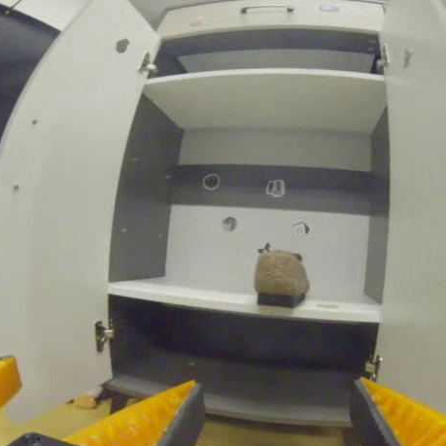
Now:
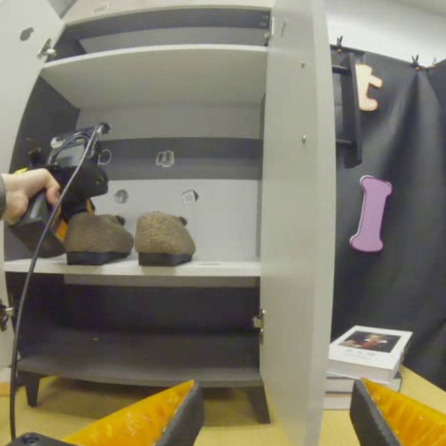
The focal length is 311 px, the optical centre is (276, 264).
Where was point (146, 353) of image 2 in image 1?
[247, 386]
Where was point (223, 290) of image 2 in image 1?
[332, 325]
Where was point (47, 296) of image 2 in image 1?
[145, 318]
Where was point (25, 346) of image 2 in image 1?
[119, 367]
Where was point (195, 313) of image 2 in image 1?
[299, 346]
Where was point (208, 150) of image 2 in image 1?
[322, 180]
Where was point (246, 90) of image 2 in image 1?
[357, 120]
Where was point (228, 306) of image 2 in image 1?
[336, 343]
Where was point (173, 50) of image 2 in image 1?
[285, 75]
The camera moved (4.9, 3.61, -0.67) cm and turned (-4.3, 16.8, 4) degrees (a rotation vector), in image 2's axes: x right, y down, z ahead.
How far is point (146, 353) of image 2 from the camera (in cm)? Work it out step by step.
In image 1: (247, 386)
Lens distortion: too large to triangulate
Depth by eye: about 51.3 cm
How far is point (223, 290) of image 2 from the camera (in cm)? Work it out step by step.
In image 1: (332, 325)
Lens distortion: too large to triangulate
Depth by eye: about 70.5 cm
